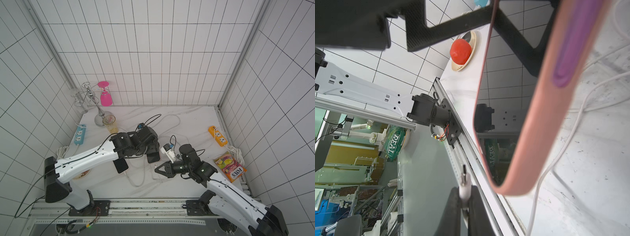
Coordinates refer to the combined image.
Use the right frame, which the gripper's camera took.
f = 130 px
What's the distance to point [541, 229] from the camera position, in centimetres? Close to 20.5 cm.
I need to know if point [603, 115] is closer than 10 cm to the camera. No
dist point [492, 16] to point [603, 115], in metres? It's about 0.196 m.
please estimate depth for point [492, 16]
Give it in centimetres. It's about 9.4 cm away.
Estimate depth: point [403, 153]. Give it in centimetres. Its depth is about 81.9 cm.
